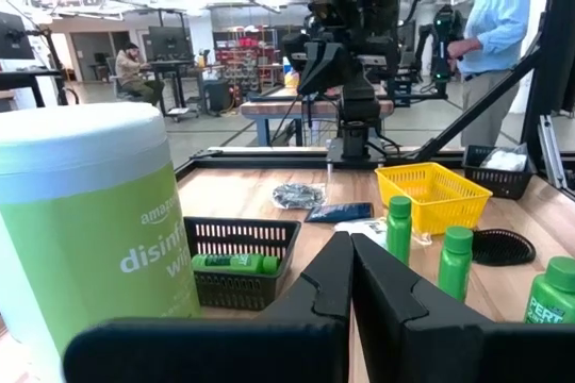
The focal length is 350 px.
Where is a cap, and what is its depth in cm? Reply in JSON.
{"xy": [565, 271], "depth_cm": 24.6}
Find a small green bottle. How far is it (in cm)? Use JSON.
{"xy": [399, 221], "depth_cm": 36.9}
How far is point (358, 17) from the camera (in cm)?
46.3
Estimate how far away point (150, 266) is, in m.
0.212
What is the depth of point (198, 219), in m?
0.445
